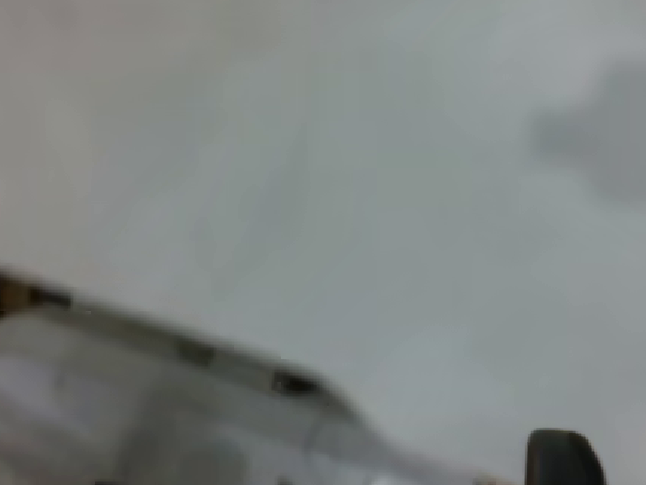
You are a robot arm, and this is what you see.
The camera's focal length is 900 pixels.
Camera distance of the spot at (221,146)? A rough figure will do.

About 18 inches

Camera distance of the spot at (198,90)? A rough figure will do.

About 18 inches

Say the depth of the spot at (460,49). A rough figure will do.

About 16 inches

distance from the spot at (221,146) to the spot at (305,84)? A rough figure will do.

About 2 inches

camera to the spot at (305,84) distance pls
A rough figure will do.

About 17 inches

As seen in the photo, which lies farther from the camera: the spot at (587,75) or the spot at (67,317)?

The spot at (67,317)

Estimate depth: the spot at (612,121). A rough figure will do.

About 16 inches

